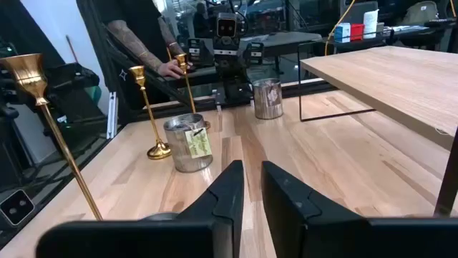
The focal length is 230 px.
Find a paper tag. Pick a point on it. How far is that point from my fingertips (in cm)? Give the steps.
Where the fingertips would meet: pixel (256, 169), depth ≈ 10.9 cm
Paper tag: pixel (196, 135), depth ≈ 40.4 cm
Ahead = object depth − fingertip depth = 40.4 − 10.9 = 29.5 cm
Right of the fingertips ≈ -7.5 cm
Down from the fingertips ≈ -0.7 cm
Straight-line distance = √(ahead² + right² + down²) = √(29.5² + (-7.5)² + (-0.7)²) = 30.4 cm
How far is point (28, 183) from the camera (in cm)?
235.0
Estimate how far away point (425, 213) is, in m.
0.276
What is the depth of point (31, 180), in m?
2.383
